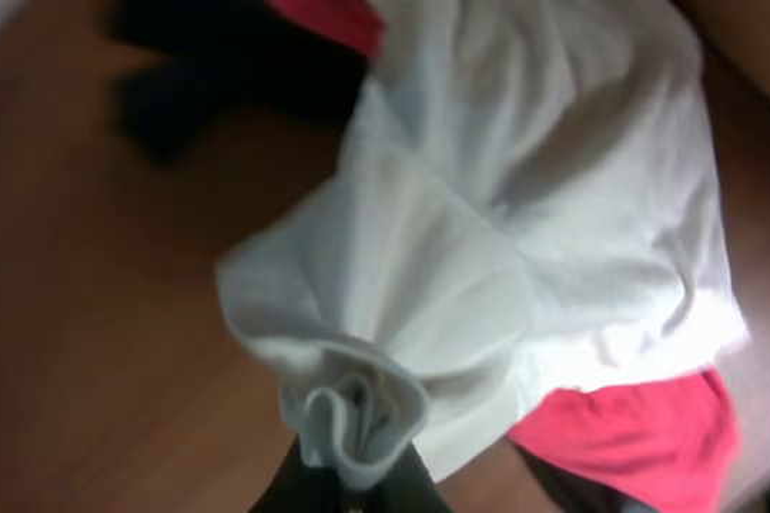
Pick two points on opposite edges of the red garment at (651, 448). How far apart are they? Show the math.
Real size ≈ 15.9 cm
Endpoints: (548, 464), (739, 435)
Size in the image = √((739 − 548)² + (464 − 435)²) = 193 px
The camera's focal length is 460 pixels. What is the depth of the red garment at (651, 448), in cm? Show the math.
Depth = focal length × real size ÷ size in the image = 460 × 15.9 ÷ 193 = 37.9 cm
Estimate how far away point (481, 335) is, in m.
0.321
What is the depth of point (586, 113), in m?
0.367
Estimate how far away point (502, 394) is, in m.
0.341
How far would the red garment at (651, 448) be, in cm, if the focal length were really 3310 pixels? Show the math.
Depth = focal length × real size ÷ size in the image = 3310 × 15.9 ÷ 193 = 272.7 cm
